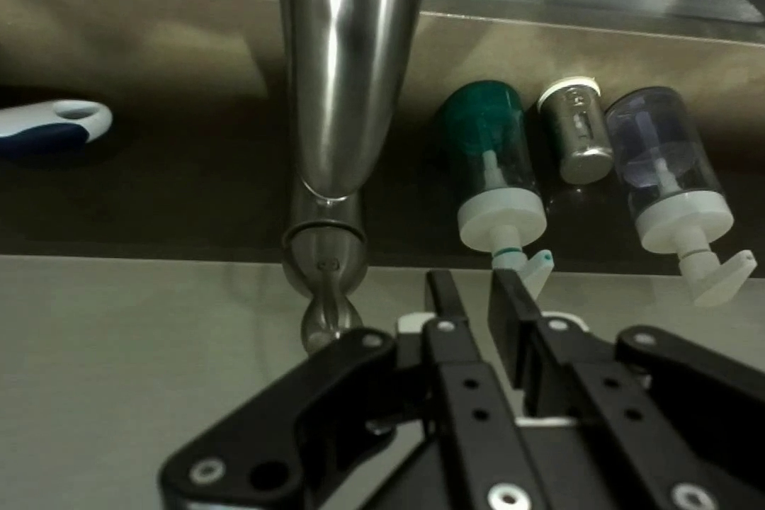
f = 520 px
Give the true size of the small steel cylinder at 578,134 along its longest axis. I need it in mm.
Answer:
I'd say 81 mm.
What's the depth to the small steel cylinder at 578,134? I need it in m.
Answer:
0.367 m.
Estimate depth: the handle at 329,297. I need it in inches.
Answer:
About 10.5 in.
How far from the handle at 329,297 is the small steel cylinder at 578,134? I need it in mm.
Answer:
It comes to 221 mm.
